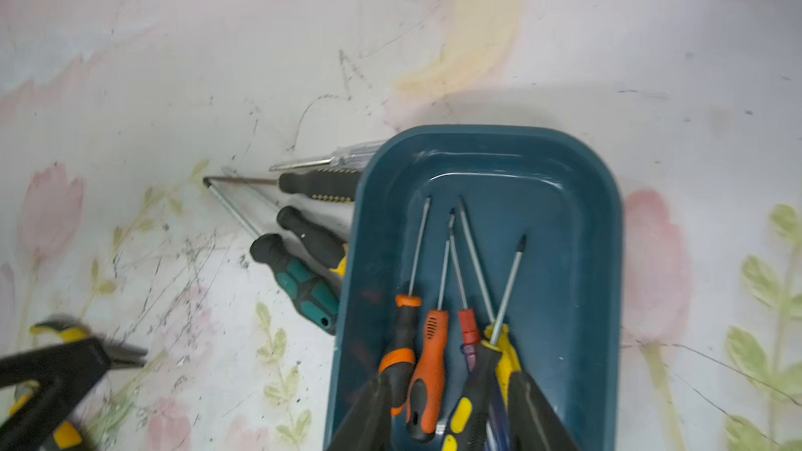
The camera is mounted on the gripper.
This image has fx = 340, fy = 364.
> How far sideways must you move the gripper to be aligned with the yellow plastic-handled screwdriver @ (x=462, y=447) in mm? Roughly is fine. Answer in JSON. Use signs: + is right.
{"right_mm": 9}
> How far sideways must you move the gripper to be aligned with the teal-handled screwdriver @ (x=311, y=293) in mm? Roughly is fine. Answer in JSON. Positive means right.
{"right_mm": -109}
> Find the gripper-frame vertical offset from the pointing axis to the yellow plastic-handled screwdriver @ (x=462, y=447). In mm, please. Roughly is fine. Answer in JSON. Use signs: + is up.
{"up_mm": -137}
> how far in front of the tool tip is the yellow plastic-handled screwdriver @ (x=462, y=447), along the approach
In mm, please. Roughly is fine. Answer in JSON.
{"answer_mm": 64}
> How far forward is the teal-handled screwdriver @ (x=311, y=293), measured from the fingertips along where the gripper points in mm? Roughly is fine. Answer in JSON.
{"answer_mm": 147}
